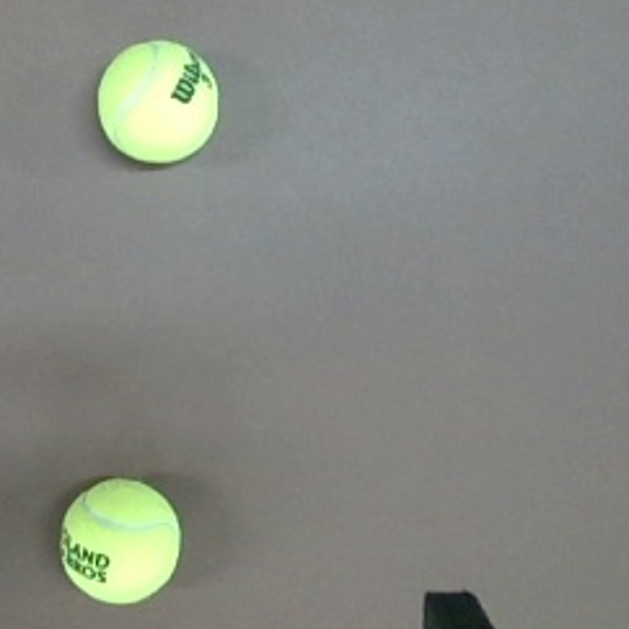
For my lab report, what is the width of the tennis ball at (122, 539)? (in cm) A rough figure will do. About 7 cm
